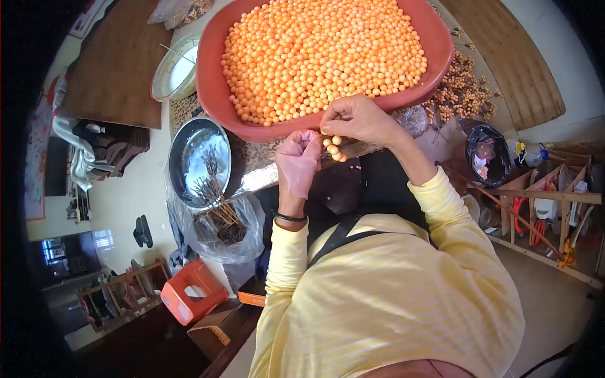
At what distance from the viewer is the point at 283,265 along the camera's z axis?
318 mm

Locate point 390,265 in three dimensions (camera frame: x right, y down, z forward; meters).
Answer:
(0.092, 0.101, 0.234)

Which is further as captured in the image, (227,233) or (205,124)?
(227,233)

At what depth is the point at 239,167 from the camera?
0.381m

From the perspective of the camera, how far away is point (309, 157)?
0.296 metres

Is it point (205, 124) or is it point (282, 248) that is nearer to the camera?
point (282, 248)

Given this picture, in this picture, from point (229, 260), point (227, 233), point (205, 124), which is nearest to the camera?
point (205, 124)

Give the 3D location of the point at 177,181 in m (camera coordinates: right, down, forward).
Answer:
(-0.348, -0.020, 0.372)

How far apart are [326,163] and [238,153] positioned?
0.188 m

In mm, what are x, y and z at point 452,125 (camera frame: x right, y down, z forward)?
(609, -300, 718)

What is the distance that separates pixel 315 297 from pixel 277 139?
28.7 centimetres

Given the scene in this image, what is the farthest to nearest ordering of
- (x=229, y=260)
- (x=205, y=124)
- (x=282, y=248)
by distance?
(x=229, y=260) > (x=205, y=124) > (x=282, y=248)

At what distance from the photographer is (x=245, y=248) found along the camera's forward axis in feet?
2.383

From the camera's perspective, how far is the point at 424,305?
6.24 inches

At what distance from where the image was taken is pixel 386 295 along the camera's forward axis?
0.190m

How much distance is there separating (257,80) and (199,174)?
0.252 m

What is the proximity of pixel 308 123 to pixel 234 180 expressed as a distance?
0.195 m

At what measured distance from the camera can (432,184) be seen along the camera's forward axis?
0.922 feet

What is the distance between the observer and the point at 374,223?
0.346 m

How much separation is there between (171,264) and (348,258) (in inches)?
51.20

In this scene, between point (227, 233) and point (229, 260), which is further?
point (227, 233)

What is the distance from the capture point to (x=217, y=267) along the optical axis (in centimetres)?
93.7

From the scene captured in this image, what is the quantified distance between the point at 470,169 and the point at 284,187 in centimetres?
73.1
